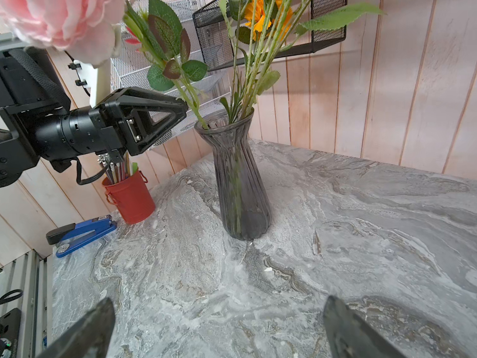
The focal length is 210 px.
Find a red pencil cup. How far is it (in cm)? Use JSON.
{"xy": [128, 194], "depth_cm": 52.9}
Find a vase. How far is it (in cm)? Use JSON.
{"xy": [242, 195], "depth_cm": 36.6}
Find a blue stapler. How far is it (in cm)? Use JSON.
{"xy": [71, 236], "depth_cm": 52.8}
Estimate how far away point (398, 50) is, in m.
0.400
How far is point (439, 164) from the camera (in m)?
0.421
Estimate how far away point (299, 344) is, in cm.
26.0
